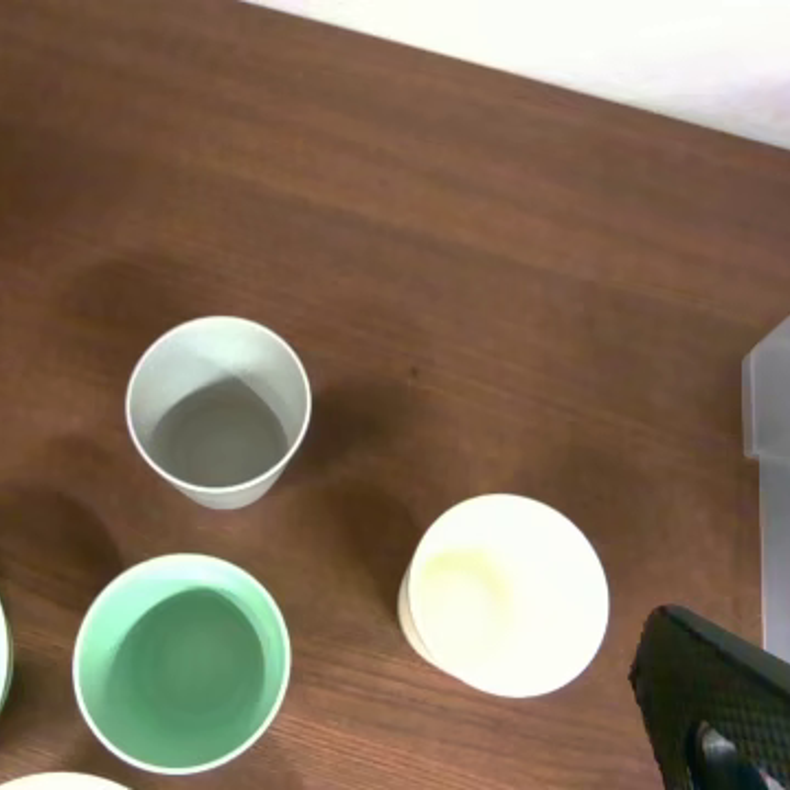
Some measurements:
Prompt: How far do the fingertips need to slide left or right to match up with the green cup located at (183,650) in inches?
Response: 2.2 in to the left

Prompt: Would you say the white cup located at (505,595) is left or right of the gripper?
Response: right

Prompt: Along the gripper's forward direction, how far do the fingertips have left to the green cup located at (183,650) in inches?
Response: 6.9 in

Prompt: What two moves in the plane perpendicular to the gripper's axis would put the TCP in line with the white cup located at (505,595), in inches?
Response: 3.9 in to the right, 6.6 in down

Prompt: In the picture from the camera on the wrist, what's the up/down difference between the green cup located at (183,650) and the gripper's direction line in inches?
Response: 7.1 in down

